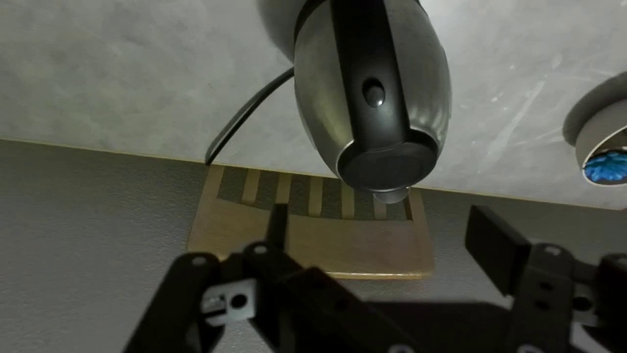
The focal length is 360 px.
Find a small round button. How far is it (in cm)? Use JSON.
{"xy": [373, 87], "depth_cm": 24.3}
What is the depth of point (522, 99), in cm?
52.2
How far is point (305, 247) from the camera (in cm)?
57.9
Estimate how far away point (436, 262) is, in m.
0.66
